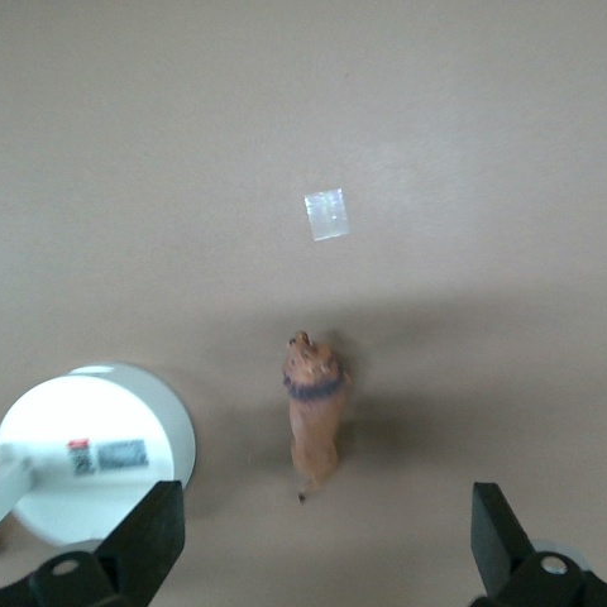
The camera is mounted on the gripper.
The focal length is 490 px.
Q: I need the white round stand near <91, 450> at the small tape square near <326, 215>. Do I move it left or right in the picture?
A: Right.
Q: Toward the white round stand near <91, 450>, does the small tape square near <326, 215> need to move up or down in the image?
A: Down.
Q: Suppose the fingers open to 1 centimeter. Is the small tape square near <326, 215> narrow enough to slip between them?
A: No.
